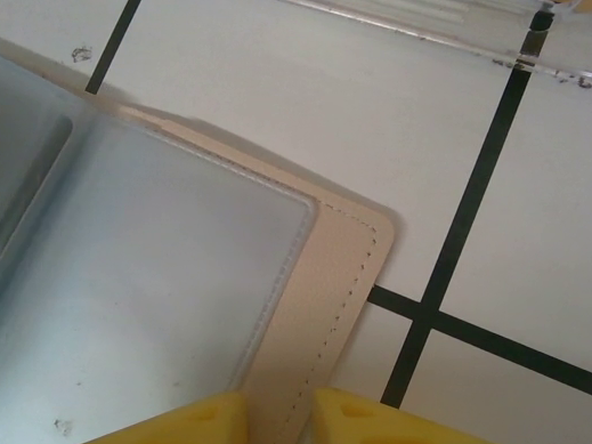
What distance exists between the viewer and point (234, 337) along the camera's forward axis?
9.7 centimetres

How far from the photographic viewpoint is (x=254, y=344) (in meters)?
0.097

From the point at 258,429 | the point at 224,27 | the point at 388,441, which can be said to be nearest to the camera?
the point at 388,441

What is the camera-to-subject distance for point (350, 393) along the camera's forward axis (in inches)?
3.36

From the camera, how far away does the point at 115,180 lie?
0.355ft

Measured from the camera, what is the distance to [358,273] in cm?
9.6

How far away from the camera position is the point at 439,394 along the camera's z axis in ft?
0.296

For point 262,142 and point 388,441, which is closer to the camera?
point 388,441

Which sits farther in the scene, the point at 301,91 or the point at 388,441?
the point at 301,91

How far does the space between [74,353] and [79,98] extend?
6.4 centimetres

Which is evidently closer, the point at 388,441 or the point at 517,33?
the point at 388,441

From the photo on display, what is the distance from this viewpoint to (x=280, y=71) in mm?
111

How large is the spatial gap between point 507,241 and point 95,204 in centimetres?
9.3

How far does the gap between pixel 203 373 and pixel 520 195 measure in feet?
0.253

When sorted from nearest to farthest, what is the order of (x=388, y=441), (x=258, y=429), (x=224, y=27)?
(x=388, y=441) → (x=258, y=429) → (x=224, y=27)

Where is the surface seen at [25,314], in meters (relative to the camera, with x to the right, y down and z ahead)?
(-0.064, 0.022, 0.102)

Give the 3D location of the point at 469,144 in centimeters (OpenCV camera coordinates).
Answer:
(3.7, -1.7, 10.0)

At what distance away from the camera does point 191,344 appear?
0.320 ft

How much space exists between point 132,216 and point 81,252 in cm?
1.5

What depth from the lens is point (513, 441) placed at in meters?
0.086

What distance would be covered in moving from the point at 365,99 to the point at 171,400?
8.1 cm

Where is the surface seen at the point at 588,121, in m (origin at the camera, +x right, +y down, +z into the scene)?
(0.060, -0.021, 0.097)

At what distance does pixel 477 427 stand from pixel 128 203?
0.090 meters
